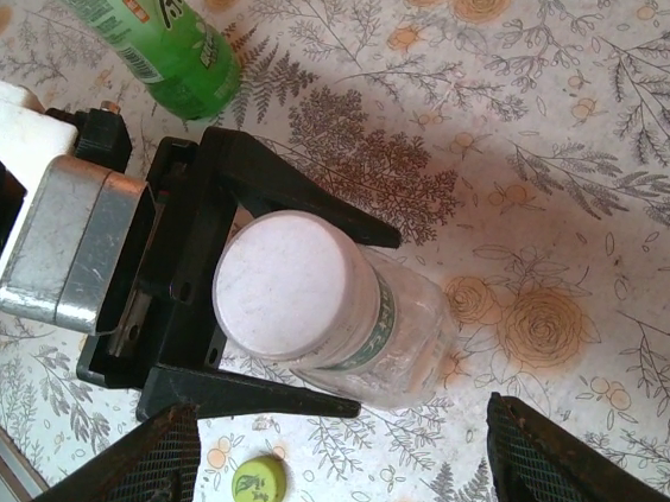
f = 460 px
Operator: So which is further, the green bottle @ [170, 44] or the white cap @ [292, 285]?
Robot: the green bottle
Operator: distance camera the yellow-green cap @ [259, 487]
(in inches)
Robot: about 10in
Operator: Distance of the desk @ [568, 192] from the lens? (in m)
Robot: about 0.26m
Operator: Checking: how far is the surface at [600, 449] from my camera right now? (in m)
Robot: about 0.22m
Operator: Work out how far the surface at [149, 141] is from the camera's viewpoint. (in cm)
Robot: about 37cm
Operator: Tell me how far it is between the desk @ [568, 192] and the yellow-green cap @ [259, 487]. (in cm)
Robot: about 24cm
